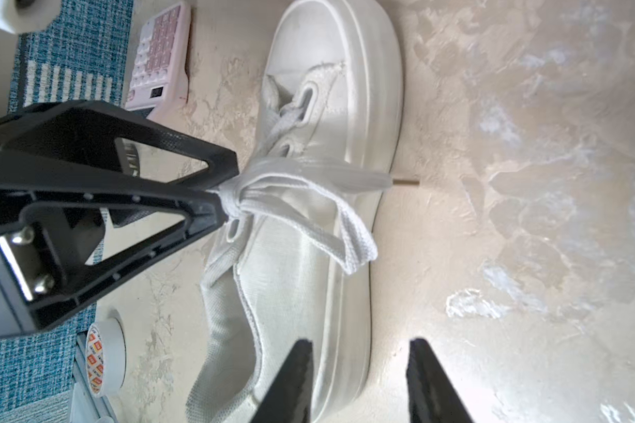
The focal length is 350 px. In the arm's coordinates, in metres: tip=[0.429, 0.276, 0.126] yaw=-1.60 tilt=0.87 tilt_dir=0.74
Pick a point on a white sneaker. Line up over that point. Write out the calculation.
White sneaker: at (285, 286)
Spot straight below the gripper: (491, 291)
Error right in the image ≈ -0.079 m
Error up in the image ≈ 0.003 m
Image right, in the arm's axes = (cos(yaw), sin(yaw)) = (cos(-1.60), sin(-1.60)) = (-0.029, -1.000)
Image up, in the arm's axes = (-sin(yaw), cos(yaw)) = (1.000, -0.029)
Move = error right * image right + error up * image up = -0.079 * (-0.029, -1.000) + 0.003 * (1.000, -0.029) = (0.005, 0.079) m
Target = tip + move = (0.429, 0.276) + (0.005, 0.079) = (0.434, 0.355) m
Length of the move = sqrt(0.005^2 + 0.079^2) = 0.079 m
Lined up before the move (within 0.02 m)? 0.079 >= 0.02, so no
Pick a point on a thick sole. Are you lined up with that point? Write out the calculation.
Thick sole: at (364, 23)
Spot straight below the gripper: (491, 291)
Error right in the image ≈ -0.049 m
Error up in the image ≈ 0.134 m
Image right, in the arm's axes = (cos(yaw), sin(yaw)) = (cos(-1.60), sin(-1.60)) = (-0.029, -1.000)
Image up, in the arm's axes = (-sin(yaw), cos(yaw)) = (1.000, -0.029)
Move = error right * image right + error up * image up = -0.049 * (-0.029, -1.000) + 0.134 * (1.000, -0.029) = (0.135, 0.045) m
Target = tip + move = (0.429, 0.276) + (0.135, 0.045) = (0.564, 0.321) m
Length of the move = sqrt(0.135^2 + 0.045^2) = 0.142 m
Lined up (within 0.02 m)? 0.142 >= 0.02, so no
